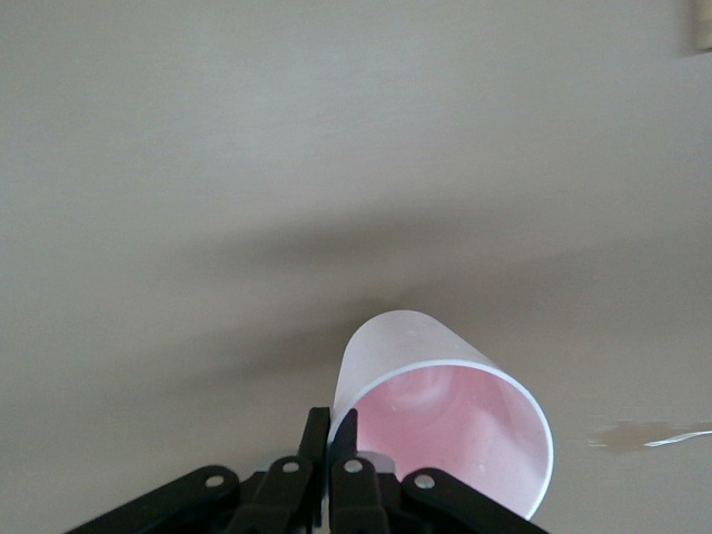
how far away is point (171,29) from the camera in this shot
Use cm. 25.4
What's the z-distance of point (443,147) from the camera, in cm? 28.1
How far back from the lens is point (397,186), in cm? 28.6
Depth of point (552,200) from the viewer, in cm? 29.5
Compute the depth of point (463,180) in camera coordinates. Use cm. 28.8
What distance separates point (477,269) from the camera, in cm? 30.4
